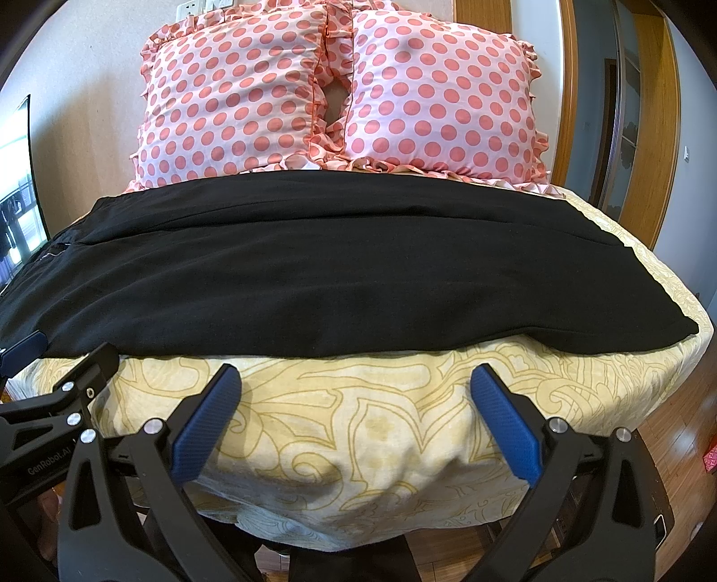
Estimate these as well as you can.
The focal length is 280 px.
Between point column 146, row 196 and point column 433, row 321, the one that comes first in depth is point column 433, row 321.
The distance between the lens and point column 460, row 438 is 88mm.
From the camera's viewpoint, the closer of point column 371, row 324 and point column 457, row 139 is point column 371, row 324.
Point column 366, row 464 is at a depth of 82mm.
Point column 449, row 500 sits 91mm from the camera.
